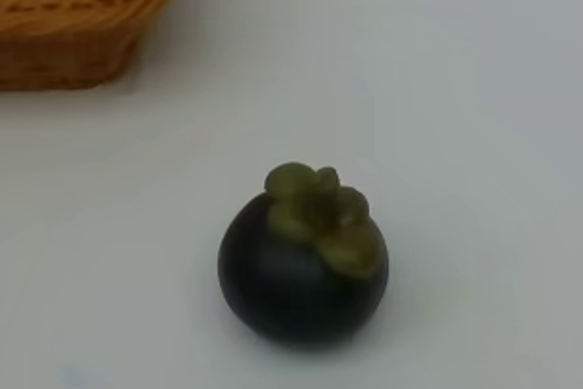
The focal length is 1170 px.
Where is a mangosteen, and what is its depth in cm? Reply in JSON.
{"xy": [302, 251], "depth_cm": 40.3}
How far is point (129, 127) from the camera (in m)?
0.521
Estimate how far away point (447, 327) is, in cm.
44.0
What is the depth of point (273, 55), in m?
0.546
